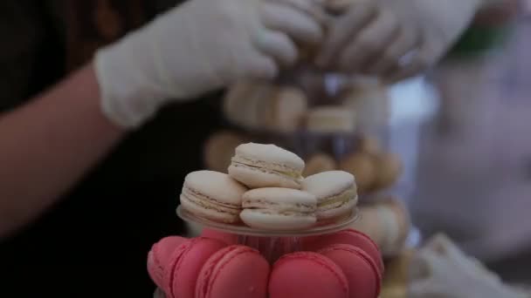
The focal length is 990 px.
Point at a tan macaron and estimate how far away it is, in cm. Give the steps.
Position in the image: (331, 119)
Endpoints: (306, 119), (355, 120)
Span in the image = sqrt((355 - 306)^2 + (120 - 119)^2) = 49 px
Real span: about 4.5 cm
Depth = focal length * real span / span in the image = 990 * 4.5 / 49 = 90.9 cm
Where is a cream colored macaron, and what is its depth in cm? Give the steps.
Position in the image: (266, 166)
Endpoints: (231, 161), (301, 172)
Span in the image = sqrt((301 - 231)^2 + (172 - 161)^2) = 71 px
Real span: about 4.2 cm
Depth = focal length * real span / span in the image = 990 * 4.2 / 71 = 58.6 cm
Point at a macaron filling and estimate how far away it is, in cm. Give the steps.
Position in the image: (268, 167)
Endpoints: (232, 159), (301, 175)
Span in the image = sqrt((301 - 232)^2 + (175 - 159)^2) = 71 px
Real span: about 4.2 cm
Depth = focal length * real span / span in the image = 990 * 4.2 / 71 = 58.6 cm
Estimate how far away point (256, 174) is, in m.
0.58
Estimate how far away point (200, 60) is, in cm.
93.4
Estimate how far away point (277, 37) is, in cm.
90.4
